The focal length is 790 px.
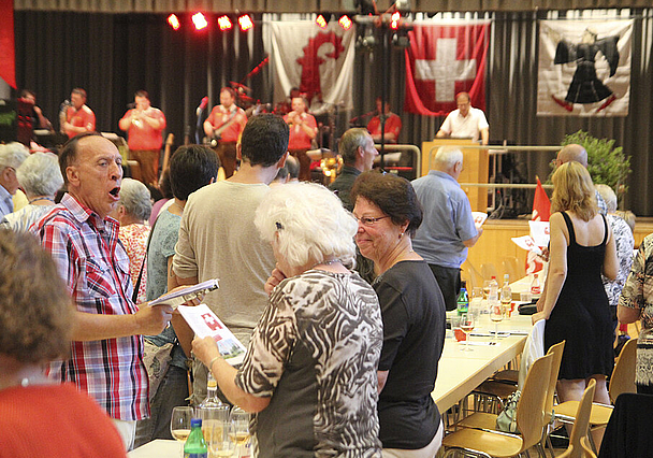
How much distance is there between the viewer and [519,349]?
433 centimetres

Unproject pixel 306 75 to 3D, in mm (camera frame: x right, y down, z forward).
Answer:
(-349, -2688, 13792)

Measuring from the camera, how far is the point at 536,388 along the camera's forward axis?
3435 mm

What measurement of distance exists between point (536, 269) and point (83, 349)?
17.1ft

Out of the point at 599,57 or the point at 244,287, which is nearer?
the point at 244,287

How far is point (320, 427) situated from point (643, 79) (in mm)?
13099

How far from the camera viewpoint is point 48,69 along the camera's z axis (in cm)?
1521

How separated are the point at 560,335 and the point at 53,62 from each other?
1315 cm

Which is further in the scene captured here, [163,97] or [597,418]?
[163,97]

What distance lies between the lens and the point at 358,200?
105 inches

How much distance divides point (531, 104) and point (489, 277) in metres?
7.67

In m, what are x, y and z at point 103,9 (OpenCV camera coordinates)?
(-3.73, -3.68, 13.16)

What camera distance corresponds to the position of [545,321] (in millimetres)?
4435

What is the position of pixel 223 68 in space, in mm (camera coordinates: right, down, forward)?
(-2014, -3153, 15427)

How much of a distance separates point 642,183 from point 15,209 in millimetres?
10608

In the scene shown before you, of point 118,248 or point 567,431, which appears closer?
point 118,248

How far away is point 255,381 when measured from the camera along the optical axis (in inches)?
73.1

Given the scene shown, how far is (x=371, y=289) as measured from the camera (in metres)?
1.99

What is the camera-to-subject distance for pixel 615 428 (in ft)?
9.27

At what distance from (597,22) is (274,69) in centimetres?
569

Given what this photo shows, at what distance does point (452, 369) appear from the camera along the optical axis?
3613mm

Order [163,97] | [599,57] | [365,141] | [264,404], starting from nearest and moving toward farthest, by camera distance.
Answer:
[264,404]
[365,141]
[599,57]
[163,97]

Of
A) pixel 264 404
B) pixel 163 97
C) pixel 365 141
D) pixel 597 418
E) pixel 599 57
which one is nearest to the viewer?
pixel 264 404
